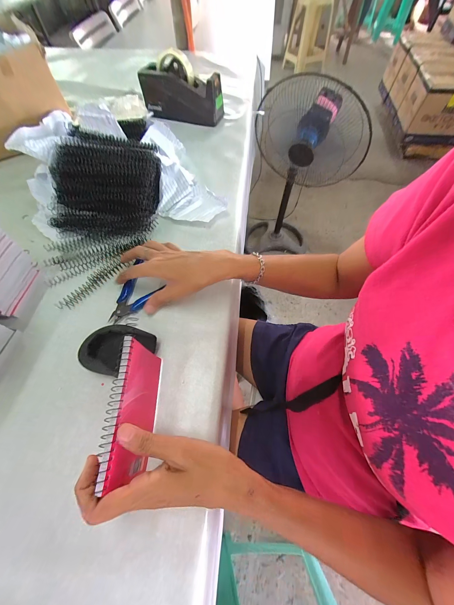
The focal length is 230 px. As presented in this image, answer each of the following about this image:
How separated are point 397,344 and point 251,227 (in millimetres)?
1371

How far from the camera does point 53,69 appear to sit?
110.4cm

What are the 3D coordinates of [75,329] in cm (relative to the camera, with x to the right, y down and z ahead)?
(-21.4, 3.9, 33.3)

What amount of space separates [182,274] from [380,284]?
0.740ft

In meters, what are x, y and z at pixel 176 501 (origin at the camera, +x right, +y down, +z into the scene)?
(-0.043, 0.170, 0.199)

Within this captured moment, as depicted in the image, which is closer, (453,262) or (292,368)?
(453,262)

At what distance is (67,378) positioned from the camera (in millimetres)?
304

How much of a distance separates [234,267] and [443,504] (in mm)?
278

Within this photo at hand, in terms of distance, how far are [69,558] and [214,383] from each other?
0.206 metres

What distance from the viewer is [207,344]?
1.071 ft

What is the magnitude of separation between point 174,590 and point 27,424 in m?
0.231

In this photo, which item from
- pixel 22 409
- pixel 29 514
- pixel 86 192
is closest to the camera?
pixel 29 514

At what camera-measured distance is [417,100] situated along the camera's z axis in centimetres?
134.3

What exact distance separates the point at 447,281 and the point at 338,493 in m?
0.328

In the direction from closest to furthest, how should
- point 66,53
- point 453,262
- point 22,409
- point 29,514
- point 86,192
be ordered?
point 453,262, point 29,514, point 22,409, point 86,192, point 66,53

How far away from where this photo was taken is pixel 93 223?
0.409 m

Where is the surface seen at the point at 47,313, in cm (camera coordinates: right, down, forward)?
(-26.1, 1.6, 34.3)

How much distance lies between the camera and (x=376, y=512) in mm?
304

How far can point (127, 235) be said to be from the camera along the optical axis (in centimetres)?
40.3

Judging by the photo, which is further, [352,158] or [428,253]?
[352,158]

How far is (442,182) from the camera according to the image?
194mm

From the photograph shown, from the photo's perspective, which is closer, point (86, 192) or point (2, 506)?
point (2, 506)

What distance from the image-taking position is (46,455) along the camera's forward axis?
0.263m
